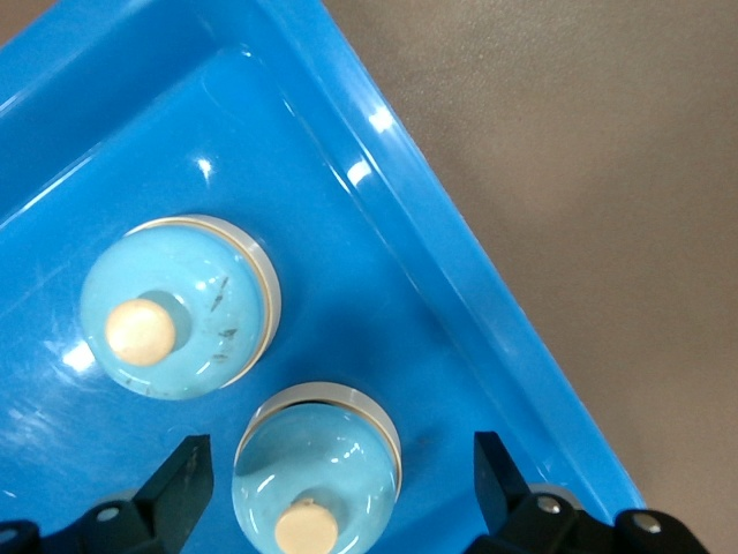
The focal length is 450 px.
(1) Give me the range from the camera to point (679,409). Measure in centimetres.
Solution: 17.9 centimetres.
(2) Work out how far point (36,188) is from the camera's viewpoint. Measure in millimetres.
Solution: 161 millimetres.
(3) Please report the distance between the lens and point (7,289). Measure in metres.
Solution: 0.171 metres.
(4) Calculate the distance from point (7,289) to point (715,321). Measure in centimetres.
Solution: 27.5 centimetres.
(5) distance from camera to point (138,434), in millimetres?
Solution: 182 millimetres.
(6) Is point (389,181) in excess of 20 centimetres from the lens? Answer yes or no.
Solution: No.
